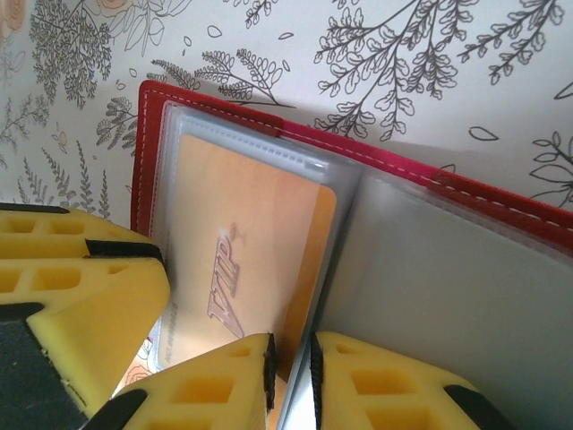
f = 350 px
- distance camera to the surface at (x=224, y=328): 4.1 in.
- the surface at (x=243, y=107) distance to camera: 4.2 in.
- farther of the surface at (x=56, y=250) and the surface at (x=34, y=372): The surface at (x=56, y=250).
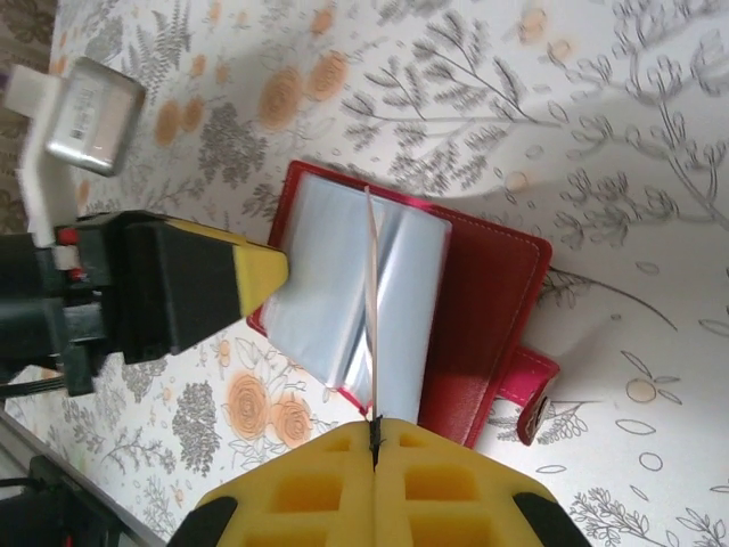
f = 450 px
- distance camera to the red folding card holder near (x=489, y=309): 6.9 in.
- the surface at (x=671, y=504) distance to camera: 5.5 in.
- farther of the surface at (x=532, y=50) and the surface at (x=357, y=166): The surface at (x=357, y=166).
